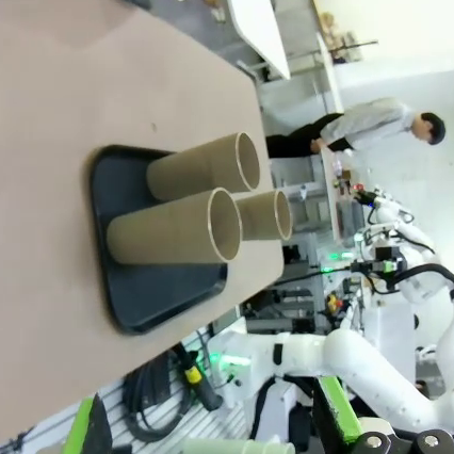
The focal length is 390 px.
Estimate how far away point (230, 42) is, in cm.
135.9
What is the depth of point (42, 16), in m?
0.42
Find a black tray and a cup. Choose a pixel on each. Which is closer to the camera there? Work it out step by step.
Black tray: pixel (146, 295), depth ≈ 56.0 cm
Cup: pixel (225, 162), depth ≈ 50.4 cm
Depths: 50.4 < 56.0
Closer: cup
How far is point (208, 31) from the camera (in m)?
3.03
